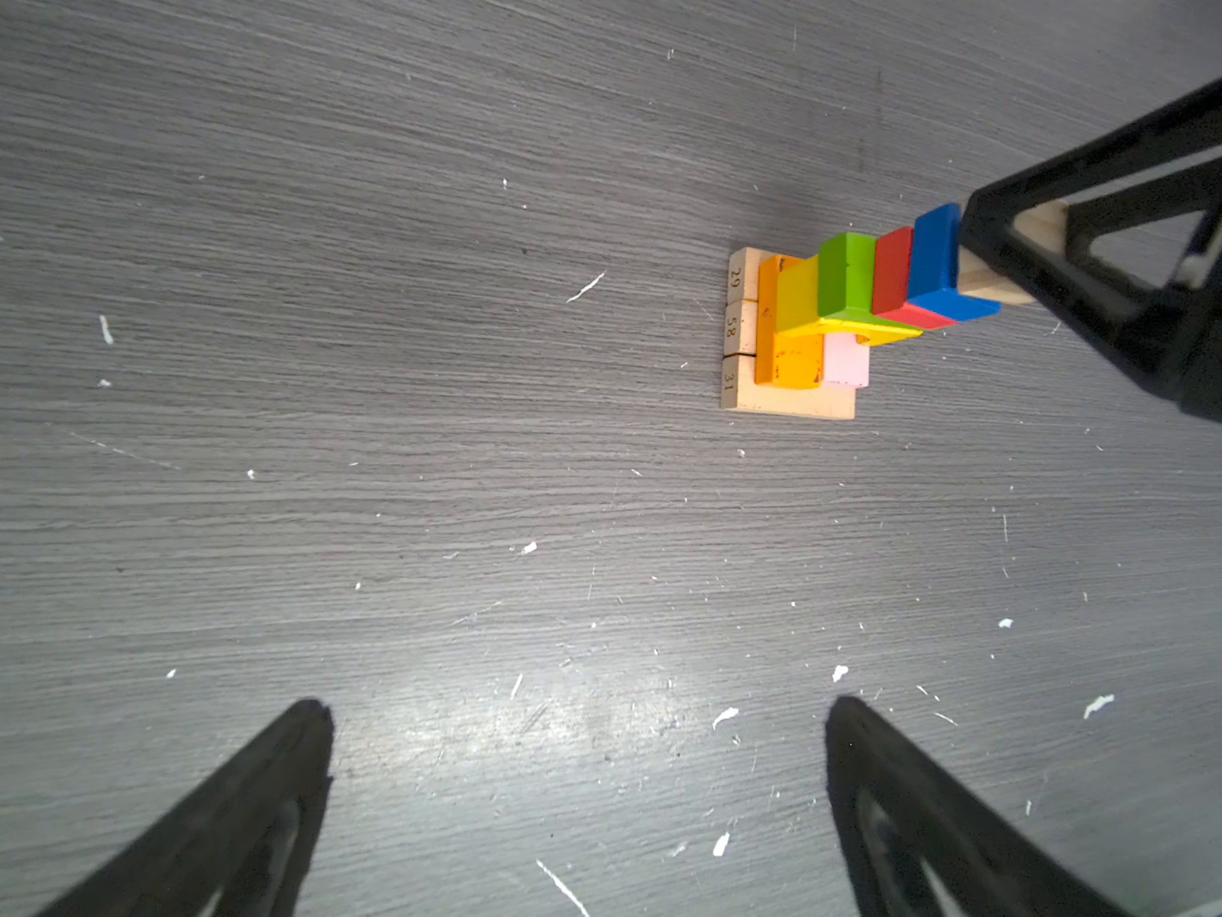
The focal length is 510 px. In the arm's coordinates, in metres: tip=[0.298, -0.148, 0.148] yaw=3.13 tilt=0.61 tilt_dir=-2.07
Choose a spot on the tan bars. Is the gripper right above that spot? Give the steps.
Tan bars: pixel (789, 406)
Spot straight below the gripper: (466, 584)
Gap right in the image ≈ 0.160 m
Gap up in the image ≈ 0.077 m
Image right, in the arm's axes = (cos(yaw), sin(yaw)) = (cos(3.13), sin(3.13)) = (-1.000, 0.012)
Image up, in the arm's axes = (-sin(yaw), cos(yaw)) = (-0.012, -1.000)
Move = gap right × image right + gap up × image up = 0.160 × (-1.000, 0.012) + 0.077 × (-0.012, -1.000) = (-0.161, -0.075) m
Goal = tip + move = (0.298, -0.148) + (-0.161, -0.075) = (0.137, -0.223) m
Length of the move = √((-0.161)² + (-0.075)²) = 0.178 m
Lined up (within 0.02 m)? 0.178 ≥ 0.02, so no
